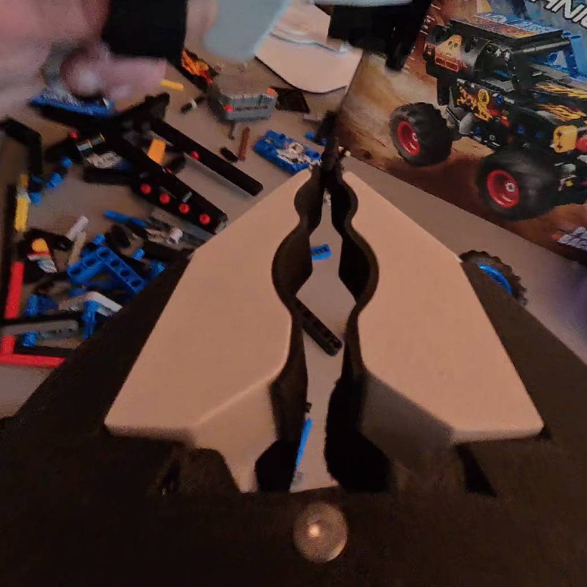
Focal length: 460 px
Please report the distance between the lens and pixel [307, 482]. Reply in plain English. It's about 9.0 in away.
Say the depth of pixel [177, 71]. Reply in plain English. I'd estimate 14.8 in.
Distance of pixel [468, 341] from the lens? Reply in plain English. Close to 3.0 in.
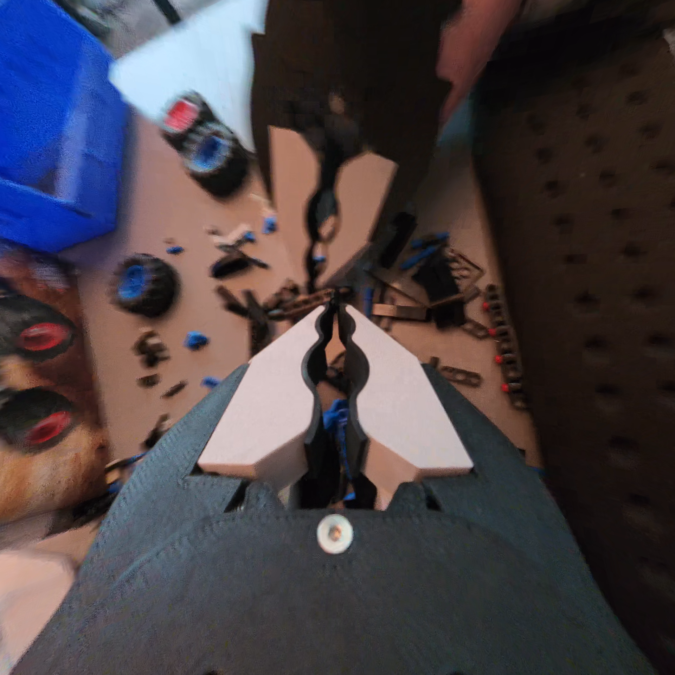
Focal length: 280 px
Please report the distance between the lens and pixel [511, 165]. Reply in plain English. It's about 6.5 in away.
Say the depth of pixel [129, 8]. Reply in plain English. I'd estimate 74.8 in.
Distance of pixel [296, 605] from the lens? Reply in plain English. Close to 1.6 in.
